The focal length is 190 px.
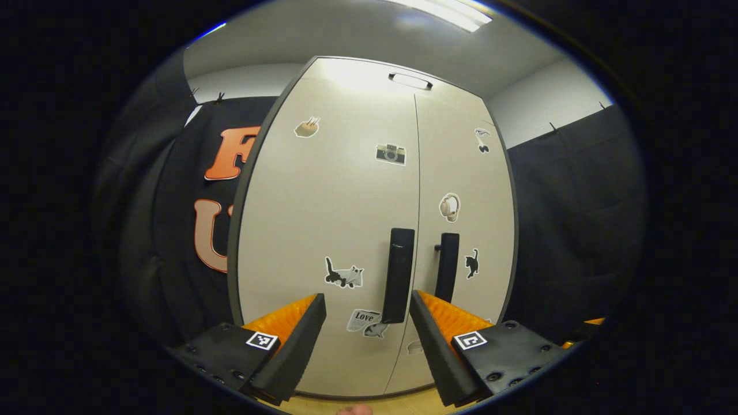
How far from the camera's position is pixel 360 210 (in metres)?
0.25

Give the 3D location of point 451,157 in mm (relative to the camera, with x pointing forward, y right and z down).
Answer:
(295, 150, -111)

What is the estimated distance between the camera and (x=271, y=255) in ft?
0.71

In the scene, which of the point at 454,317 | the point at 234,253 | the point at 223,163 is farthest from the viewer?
the point at 223,163

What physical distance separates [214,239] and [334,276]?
666mm

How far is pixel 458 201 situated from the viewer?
28.1 cm

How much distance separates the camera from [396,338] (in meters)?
0.23

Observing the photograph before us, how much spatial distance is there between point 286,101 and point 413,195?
30.1 centimetres

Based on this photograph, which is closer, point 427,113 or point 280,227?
point 280,227

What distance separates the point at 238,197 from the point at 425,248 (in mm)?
284

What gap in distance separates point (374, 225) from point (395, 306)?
0.12m

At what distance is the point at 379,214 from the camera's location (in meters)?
0.25

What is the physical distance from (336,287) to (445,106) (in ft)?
1.47

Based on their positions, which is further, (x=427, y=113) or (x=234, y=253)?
(x=427, y=113)

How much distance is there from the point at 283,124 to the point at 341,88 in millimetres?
147

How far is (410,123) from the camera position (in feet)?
0.97

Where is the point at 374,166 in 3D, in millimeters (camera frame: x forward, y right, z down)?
(264, 10, -74)

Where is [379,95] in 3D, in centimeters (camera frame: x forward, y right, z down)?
(29.9, 2.2, -26.1)

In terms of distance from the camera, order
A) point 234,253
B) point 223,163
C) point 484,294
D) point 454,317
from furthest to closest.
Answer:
1. point 223,163
2. point 484,294
3. point 234,253
4. point 454,317

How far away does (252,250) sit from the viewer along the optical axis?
211mm

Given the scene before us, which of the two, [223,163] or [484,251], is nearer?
[484,251]

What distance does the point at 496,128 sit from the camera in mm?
347

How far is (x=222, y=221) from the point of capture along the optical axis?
57.1 cm
